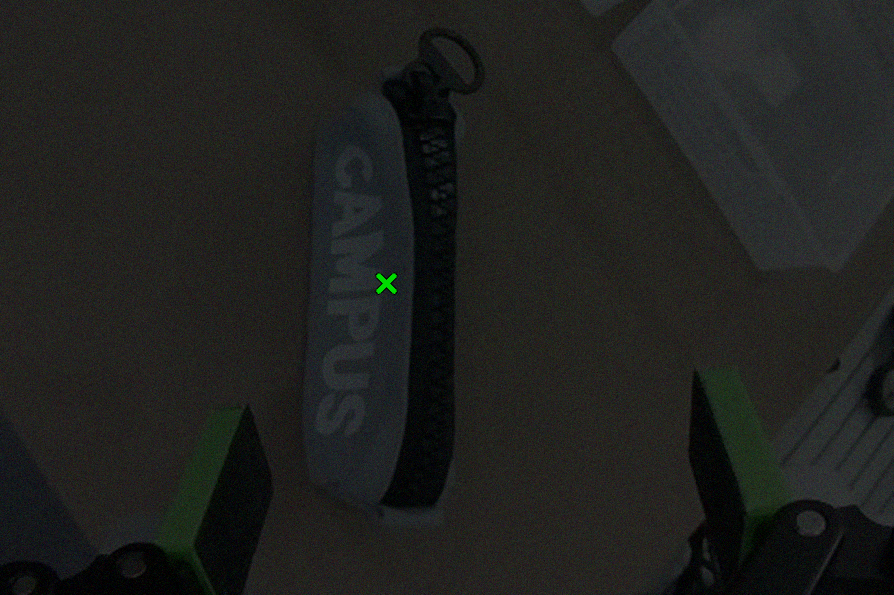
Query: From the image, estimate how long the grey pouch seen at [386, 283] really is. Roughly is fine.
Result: 21 centimeters.
